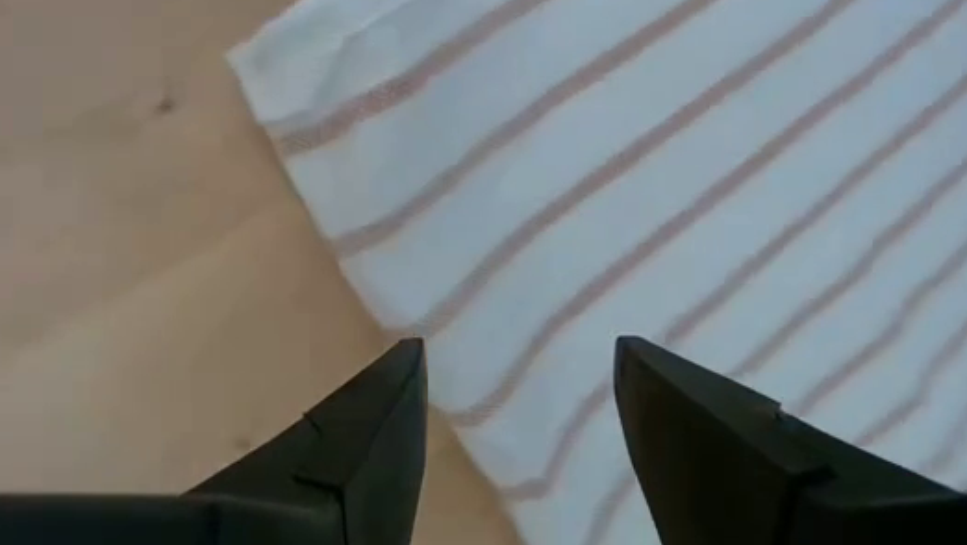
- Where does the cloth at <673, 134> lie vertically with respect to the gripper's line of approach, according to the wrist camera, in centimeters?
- up: 2.6 cm
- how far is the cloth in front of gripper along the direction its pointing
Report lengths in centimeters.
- 12.7 cm
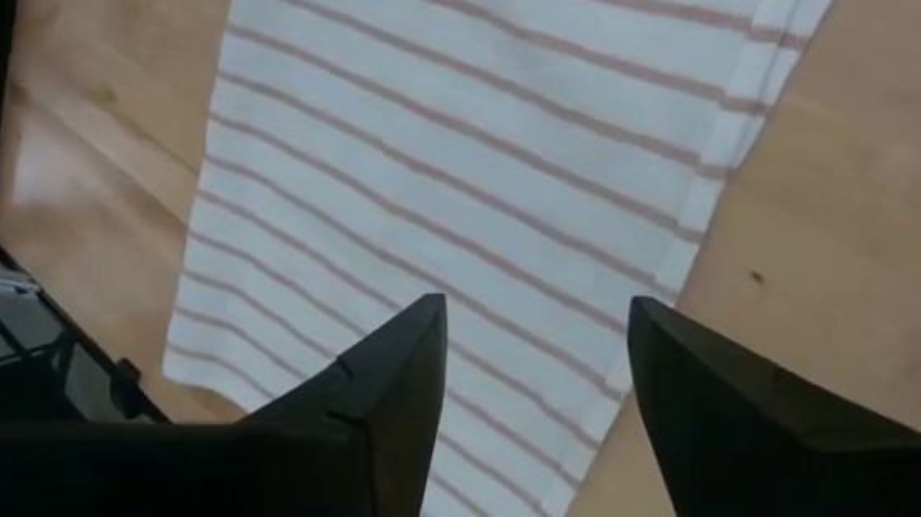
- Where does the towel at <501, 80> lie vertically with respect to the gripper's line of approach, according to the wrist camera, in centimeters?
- up: 2.4 cm
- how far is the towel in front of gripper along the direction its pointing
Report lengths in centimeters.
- 21.5 cm
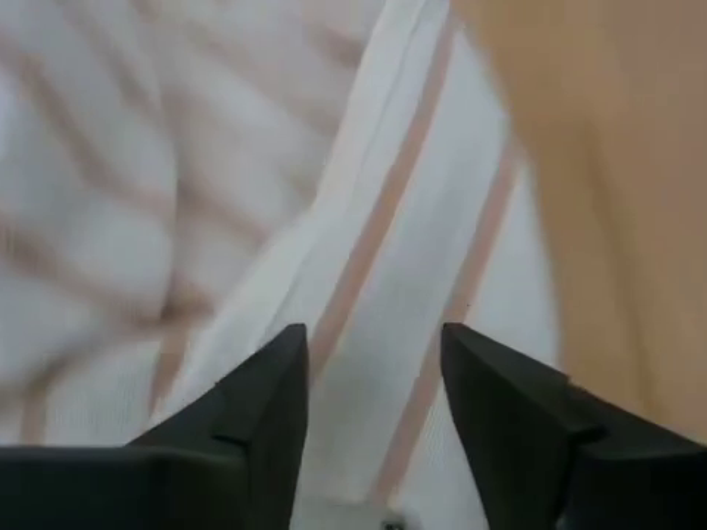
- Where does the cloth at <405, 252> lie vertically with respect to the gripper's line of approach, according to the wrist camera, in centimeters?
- up: 0.6 cm
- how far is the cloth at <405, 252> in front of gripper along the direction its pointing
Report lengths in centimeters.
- 5.7 cm
